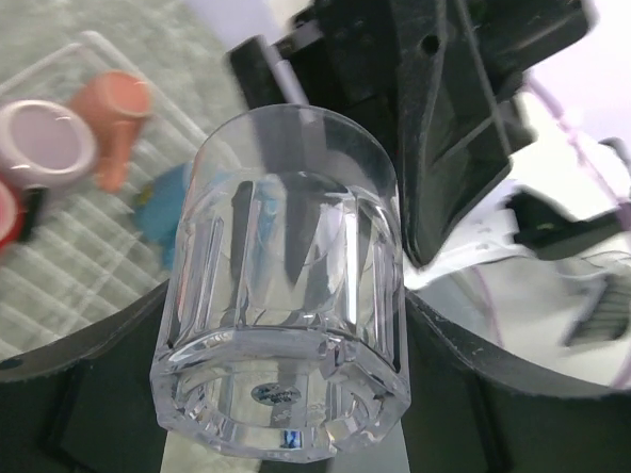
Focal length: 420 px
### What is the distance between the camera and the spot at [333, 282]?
The camera is 97 millimetres from the spot at [333, 282].

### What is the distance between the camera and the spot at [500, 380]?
The camera is 67 millimetres from the spot at [500, 380].

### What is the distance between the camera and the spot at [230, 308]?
The camera is 93 millimetres from the spot at [230, 308].

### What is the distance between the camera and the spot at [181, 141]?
The camera is 619 millimetres from the spot at [181, 141].

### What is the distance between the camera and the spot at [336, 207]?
The camera is 110 millimetres from the spot at [336, 207].

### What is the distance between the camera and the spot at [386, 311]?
The camera is 104 millimetres from the spot at [386, 311].

